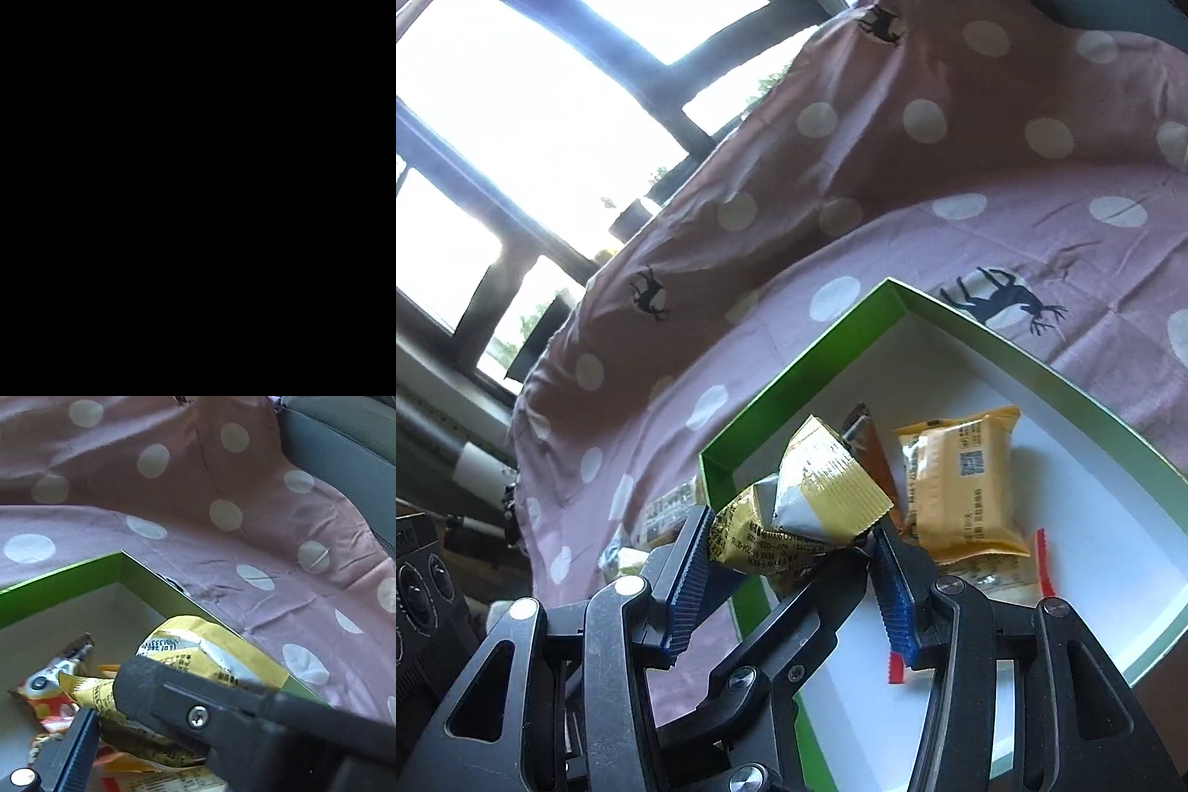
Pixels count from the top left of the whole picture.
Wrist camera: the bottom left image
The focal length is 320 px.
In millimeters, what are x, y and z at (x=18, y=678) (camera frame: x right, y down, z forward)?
(-146, 66, 225)

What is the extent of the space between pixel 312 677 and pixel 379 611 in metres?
0.335

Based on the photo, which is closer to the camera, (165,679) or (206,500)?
(165,679)

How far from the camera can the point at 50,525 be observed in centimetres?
42.2

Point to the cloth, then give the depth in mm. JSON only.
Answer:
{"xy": [63, 504], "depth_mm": 495}

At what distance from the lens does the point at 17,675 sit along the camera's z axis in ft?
0.742

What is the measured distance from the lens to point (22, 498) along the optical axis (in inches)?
17.77

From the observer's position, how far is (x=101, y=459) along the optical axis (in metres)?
0.511

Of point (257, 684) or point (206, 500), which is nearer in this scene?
point (257, 684)

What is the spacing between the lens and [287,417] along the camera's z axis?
0.760 metres

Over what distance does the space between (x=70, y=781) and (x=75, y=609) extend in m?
0.224

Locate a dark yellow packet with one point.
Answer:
(152, 744)

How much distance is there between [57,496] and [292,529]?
0.456m

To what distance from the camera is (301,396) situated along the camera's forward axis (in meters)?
0.809

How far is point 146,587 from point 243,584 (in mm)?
227

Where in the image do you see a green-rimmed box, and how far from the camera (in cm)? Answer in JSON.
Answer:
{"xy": [11, 603], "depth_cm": 21.6}

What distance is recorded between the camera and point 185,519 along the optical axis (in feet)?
1.961

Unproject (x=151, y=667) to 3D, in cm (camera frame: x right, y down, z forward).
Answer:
(-1.3, 2.1, 8.8)

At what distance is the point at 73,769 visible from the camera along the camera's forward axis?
7.5cm

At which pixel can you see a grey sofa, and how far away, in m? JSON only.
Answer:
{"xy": [376, 468], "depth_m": 0.644}

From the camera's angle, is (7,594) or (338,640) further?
(338,640)
